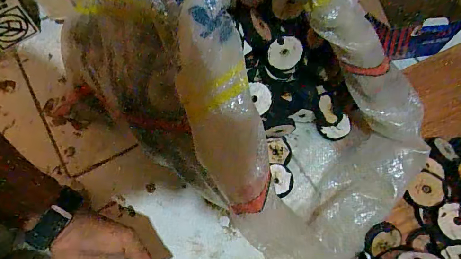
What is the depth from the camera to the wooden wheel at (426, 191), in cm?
44.7
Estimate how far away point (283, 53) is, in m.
0.439
